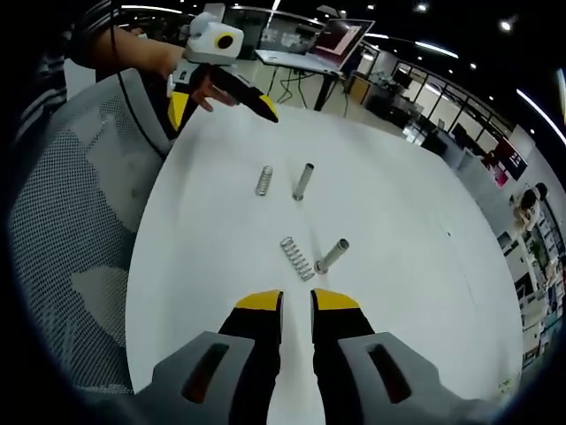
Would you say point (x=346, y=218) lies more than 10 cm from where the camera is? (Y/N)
Y
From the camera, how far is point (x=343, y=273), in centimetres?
about 21 cm
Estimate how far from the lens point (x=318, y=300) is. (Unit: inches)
about 4 in
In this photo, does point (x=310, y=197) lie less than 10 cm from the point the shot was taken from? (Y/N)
N
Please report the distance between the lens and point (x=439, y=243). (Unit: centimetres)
about 30 cm
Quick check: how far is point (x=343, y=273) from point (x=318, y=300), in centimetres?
about 13 cm
